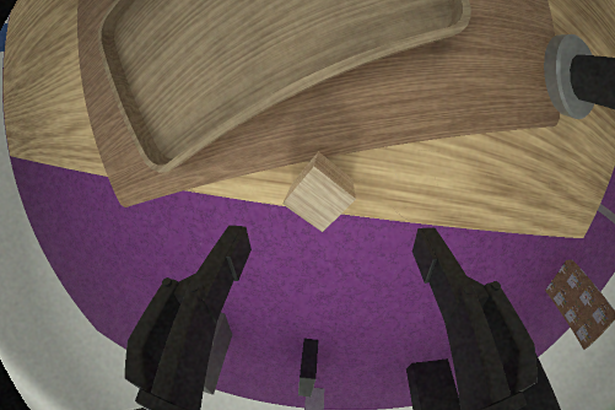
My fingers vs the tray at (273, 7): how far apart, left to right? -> 4.3 centimetres left
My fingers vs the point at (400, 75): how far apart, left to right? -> 5.1 centimetres right
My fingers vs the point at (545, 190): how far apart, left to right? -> 24.8 centimetres right
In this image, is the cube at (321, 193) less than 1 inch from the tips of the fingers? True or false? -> false
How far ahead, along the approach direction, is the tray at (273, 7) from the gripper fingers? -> 7.4 centimetres
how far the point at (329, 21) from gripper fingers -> 14.9 centimetres
